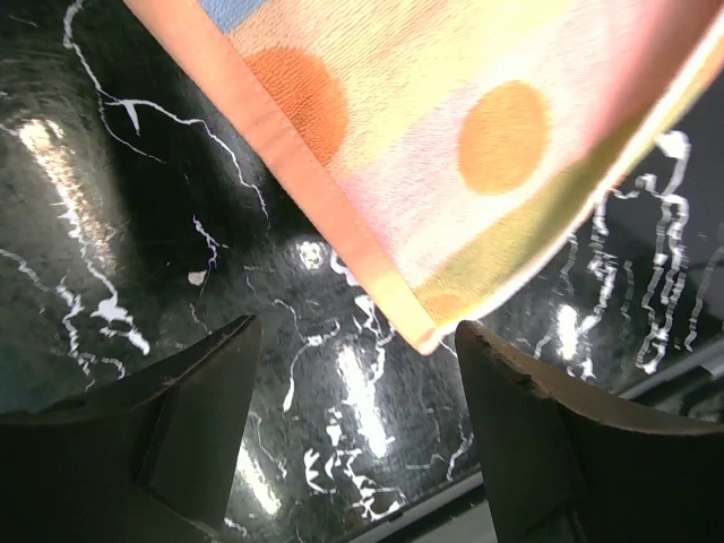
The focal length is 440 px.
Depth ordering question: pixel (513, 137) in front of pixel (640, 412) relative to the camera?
Nope.
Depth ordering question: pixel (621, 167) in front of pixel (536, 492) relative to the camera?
Nope.
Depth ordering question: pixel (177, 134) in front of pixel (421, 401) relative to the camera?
Yep.
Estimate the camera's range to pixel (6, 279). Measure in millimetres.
137 millimeters.
